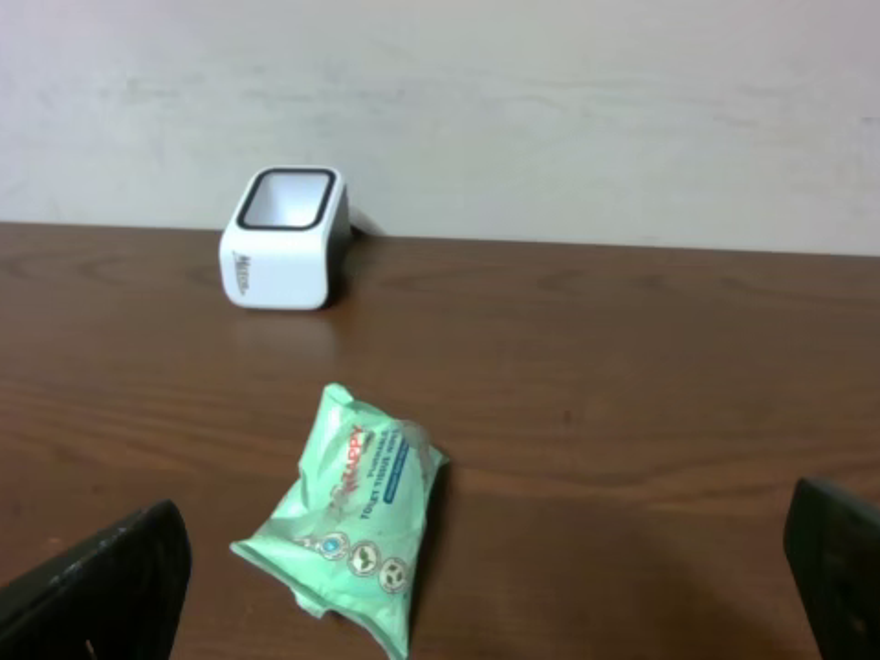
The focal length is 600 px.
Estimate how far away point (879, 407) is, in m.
0.367
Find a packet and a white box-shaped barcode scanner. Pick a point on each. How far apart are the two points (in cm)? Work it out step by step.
Packet: at (338, 539), depth ≈ 24.4 cm
White box-shaped barcode scanner: at (288, 230), depth ≈ 46.4 cm
Difference in the image plane ≈ 18.6 cm
Depth difference = 46.4 − 24.4 = 22.0 cm
Straight-line distance = √(difference in the image plane² + depth difference²) = √(18.6² + 22.0²) = 28.8 cm
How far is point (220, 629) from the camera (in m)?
0.252
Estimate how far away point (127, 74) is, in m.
0.559
